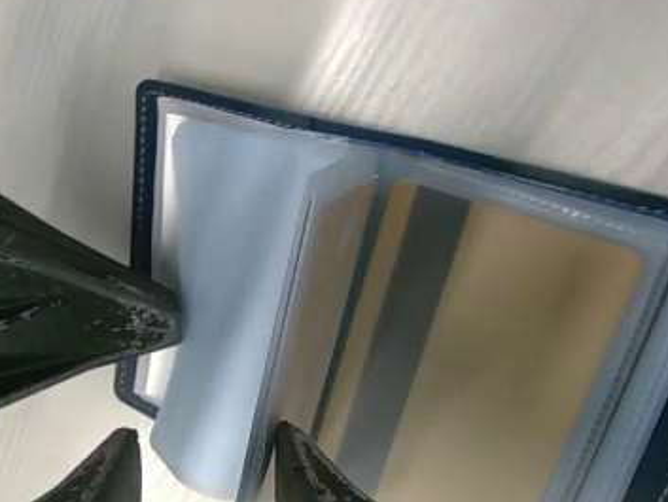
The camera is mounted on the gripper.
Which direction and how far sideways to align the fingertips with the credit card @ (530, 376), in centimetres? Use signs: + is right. 7.0
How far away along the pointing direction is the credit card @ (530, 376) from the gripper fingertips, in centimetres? 1.8
